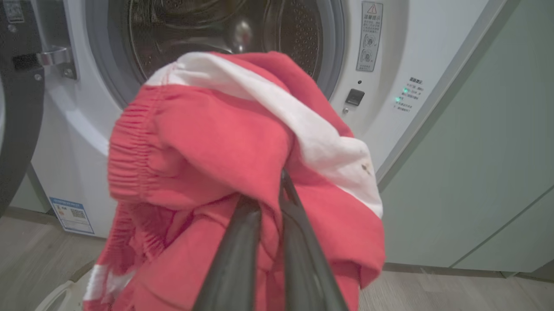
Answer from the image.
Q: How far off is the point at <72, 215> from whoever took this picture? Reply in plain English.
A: That's 43.6cm.
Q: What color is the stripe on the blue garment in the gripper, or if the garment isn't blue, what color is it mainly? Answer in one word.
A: Red
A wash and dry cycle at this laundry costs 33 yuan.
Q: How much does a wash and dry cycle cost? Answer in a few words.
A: 33 yuan
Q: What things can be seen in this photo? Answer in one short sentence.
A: A red and white garment held by a dark gripper, a white front-loading washing machine, pale green cabinet panels and a grey floor.
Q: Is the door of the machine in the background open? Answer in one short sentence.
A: Yes, the machine's door is swung open to the left.
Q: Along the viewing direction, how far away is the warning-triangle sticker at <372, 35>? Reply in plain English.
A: Close to 26.6cm.
